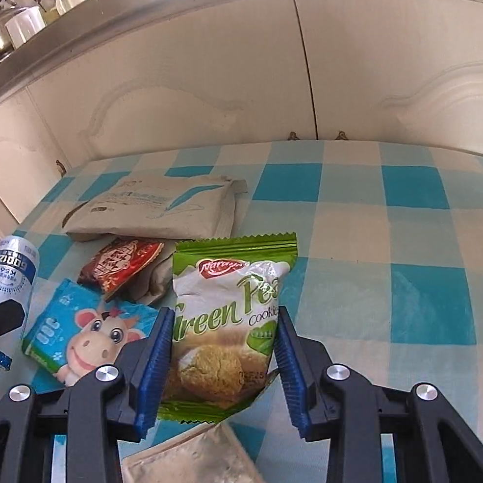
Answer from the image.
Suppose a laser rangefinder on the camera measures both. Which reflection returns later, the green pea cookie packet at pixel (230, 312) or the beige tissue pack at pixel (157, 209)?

the beige tissue pack

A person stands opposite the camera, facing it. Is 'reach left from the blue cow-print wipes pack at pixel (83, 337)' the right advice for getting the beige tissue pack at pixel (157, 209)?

yes

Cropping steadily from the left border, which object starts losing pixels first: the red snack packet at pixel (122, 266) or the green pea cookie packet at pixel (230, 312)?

the red snack packet

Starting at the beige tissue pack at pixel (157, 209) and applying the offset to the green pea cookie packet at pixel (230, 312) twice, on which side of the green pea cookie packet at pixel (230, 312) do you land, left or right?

right

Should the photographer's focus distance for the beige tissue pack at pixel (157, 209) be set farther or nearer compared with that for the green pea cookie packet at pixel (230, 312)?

farther

